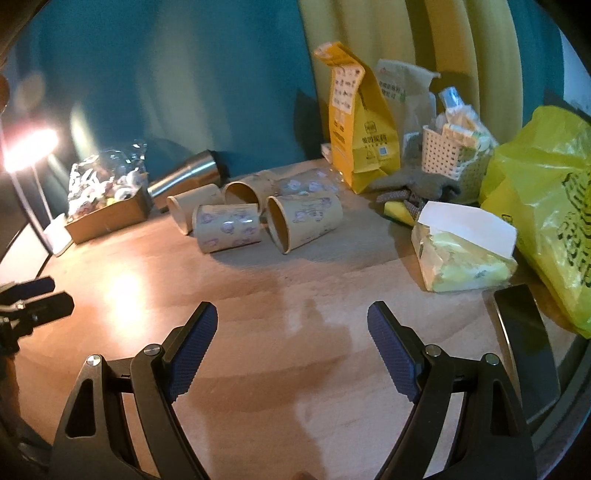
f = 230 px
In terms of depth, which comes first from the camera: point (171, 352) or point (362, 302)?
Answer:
point (171, 352)
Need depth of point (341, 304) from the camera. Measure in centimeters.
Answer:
23.2
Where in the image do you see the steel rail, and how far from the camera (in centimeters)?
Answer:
not in this picture
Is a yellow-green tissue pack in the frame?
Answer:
yes
